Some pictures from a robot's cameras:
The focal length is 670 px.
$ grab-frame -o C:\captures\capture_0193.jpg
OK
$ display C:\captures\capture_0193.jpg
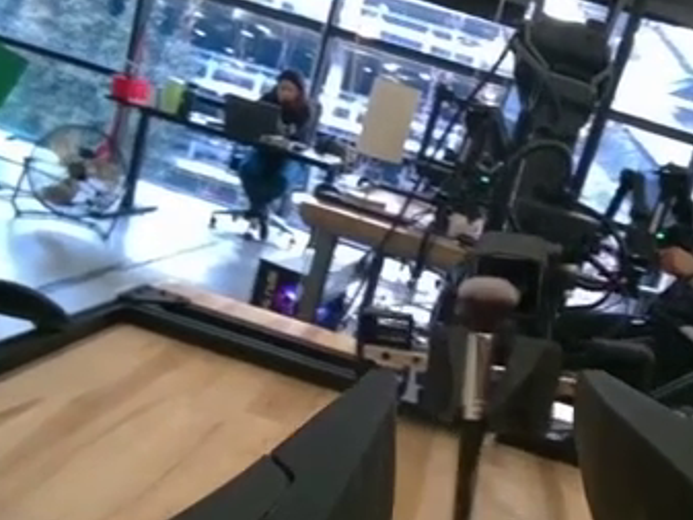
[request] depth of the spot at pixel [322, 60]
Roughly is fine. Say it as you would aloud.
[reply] Four hundred thirty-seven centimetres.
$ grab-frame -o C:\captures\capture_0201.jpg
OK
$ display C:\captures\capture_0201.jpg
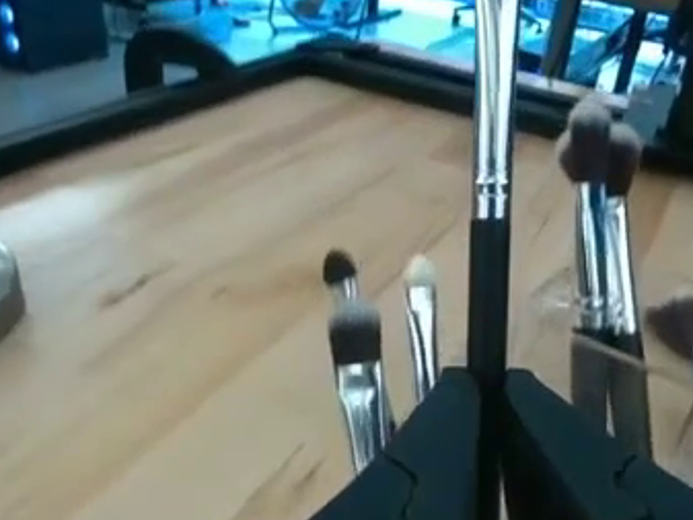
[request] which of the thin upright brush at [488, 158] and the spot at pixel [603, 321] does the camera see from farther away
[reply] The spot at pixel [603, 321].
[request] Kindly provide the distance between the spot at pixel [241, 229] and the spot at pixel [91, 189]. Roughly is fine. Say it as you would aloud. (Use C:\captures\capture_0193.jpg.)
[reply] Ninety-three centimetres.
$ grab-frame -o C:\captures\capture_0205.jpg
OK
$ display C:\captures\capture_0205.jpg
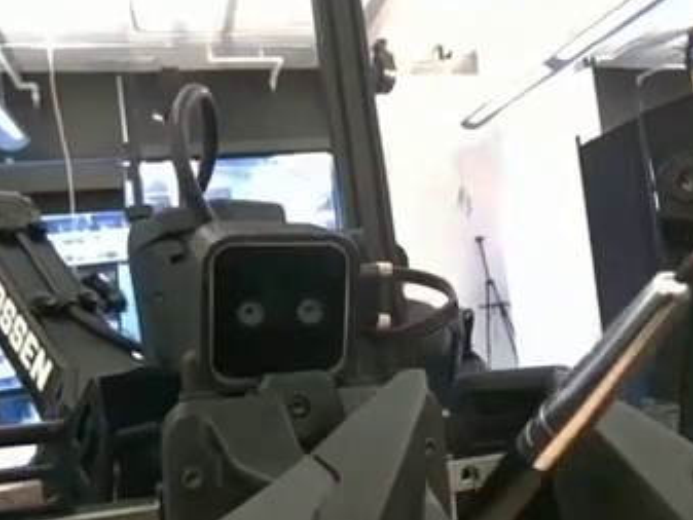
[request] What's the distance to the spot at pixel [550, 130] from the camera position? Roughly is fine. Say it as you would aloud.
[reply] Three hundred ninety-six centimetres.
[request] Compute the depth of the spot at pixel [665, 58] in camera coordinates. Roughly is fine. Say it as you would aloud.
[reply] Four hundred twenty-five centimetres.
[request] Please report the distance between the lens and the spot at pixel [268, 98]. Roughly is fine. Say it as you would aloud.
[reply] Four hundred sixty-three centimetres.
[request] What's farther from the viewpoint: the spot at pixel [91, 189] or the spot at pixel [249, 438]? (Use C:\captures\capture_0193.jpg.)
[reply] The spot at pixel [91, 189].
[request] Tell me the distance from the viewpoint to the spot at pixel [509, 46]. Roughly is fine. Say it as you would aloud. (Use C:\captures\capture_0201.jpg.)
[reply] Ten centimetres.
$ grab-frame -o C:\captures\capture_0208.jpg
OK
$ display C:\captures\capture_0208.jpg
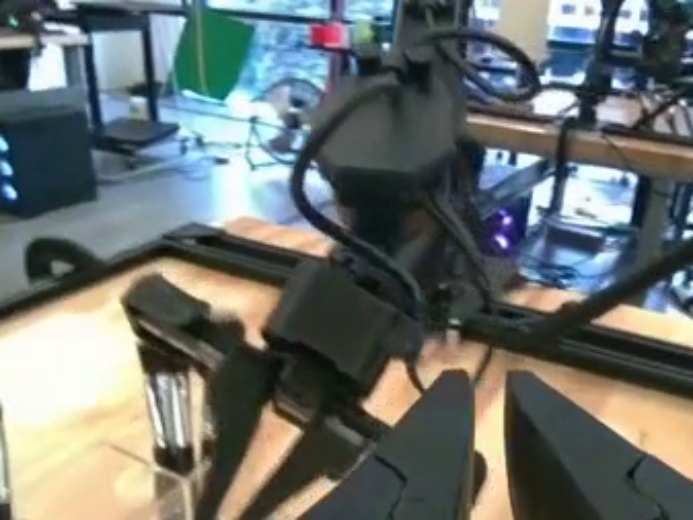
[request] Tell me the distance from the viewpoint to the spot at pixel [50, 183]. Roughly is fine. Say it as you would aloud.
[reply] Three hundred seventy-four centimetres.
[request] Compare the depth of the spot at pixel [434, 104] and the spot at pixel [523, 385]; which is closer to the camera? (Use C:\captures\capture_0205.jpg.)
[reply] The spot at pixel [523, 385].
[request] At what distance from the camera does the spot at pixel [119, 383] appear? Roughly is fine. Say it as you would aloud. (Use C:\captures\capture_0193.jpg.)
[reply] Sixty-two centimetres.
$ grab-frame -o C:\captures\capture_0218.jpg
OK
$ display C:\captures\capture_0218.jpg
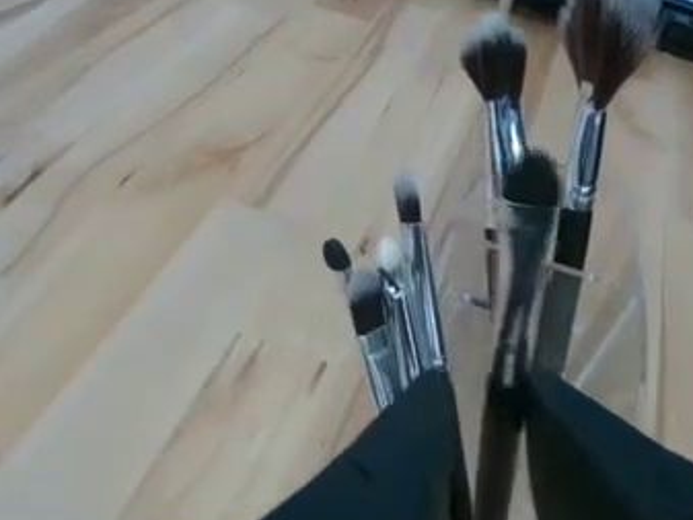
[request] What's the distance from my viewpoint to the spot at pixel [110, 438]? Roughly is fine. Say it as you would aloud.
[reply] Twenty-four centimetres.
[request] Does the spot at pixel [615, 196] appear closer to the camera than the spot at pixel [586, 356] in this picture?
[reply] No.
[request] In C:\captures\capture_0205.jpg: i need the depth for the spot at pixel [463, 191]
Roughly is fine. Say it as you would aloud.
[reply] Four hundred thirty-one centimetres.
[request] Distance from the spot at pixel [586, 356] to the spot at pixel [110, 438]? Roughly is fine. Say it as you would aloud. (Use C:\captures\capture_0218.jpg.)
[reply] Nineteen centimetres.
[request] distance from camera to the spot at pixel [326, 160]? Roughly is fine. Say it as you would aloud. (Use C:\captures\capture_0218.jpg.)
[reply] Thirty-six centimetres.
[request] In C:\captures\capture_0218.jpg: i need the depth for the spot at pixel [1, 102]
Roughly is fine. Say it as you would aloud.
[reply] Thirty-seven centimetres.
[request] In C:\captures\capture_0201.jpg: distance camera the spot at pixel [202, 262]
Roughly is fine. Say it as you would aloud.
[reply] Thirty-six centimetres.
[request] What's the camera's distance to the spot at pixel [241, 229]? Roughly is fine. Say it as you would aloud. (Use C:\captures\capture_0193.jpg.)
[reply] Four hundred fifty-six centimetres.
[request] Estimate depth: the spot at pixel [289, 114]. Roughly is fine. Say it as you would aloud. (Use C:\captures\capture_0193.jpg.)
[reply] Four hundred seventeen centimetres.
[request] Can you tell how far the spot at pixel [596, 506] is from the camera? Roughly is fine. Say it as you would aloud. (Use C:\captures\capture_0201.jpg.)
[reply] Six centimetres.
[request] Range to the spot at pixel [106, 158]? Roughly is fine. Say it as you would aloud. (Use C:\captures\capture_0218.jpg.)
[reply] Thirty-five centimetres.
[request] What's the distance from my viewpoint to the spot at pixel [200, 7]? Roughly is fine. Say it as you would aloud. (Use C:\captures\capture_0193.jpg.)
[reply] Four hundred fifty-six centimetres.
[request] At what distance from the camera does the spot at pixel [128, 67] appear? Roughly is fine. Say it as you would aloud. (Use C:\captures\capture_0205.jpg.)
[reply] Four hundred fifty-four centimetres.
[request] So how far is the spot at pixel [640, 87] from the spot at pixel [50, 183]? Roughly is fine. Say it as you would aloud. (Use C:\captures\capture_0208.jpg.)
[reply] Three hundred three centimetres.
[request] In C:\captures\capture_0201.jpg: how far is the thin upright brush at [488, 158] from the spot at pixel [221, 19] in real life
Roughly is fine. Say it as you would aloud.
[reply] Four hundred forty-one centimetres.
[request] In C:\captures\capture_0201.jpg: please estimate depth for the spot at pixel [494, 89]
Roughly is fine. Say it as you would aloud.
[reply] Ten centimetres.
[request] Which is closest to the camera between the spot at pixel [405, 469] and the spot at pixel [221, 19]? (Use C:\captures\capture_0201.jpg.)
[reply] The spot at pixel [405, 469].
